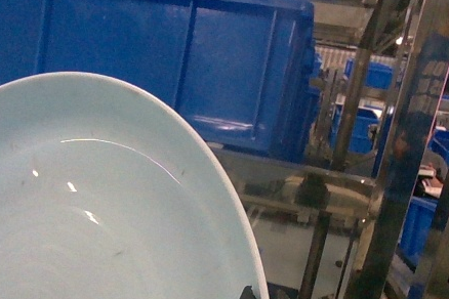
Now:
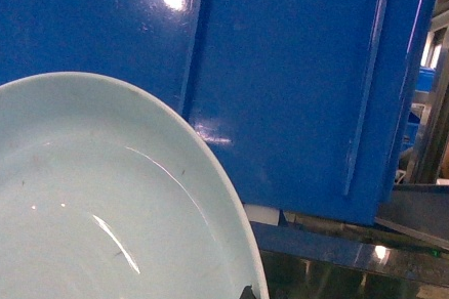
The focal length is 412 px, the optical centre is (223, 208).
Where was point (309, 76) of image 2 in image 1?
[237, 80]
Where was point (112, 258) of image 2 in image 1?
moved
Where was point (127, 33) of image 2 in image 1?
[150, 59]
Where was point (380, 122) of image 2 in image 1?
[271, 102]
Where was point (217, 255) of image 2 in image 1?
moved
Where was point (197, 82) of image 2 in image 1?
[184, 83]
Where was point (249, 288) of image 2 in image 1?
on the gripper
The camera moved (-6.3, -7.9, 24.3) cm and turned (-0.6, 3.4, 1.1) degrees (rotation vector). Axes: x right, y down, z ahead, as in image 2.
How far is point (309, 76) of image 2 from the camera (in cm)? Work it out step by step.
In image 1: (237, 80)
Lens distortion: small
With the camera's turn undone = (237, 80) rotated by (0.6, -3.4, -1.1) degrees = (210, 75)
Parallax in x = 210 - 309 = -99 px
Pixels from centre = 210 - 223 = -13 px
Depth = (focal length * move right - pixels from centre * move ahead) / parallax = (412 * (-6.3) - (-13) * 24.3) / (-99) = (-2595.6 - (-315.9)) / (-99) = -2279.7 / (-99) = 23.0 cm
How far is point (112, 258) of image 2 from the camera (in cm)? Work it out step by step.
In image 1: it moved, so can't triangulate
Estimated depth: about 12.8 cm
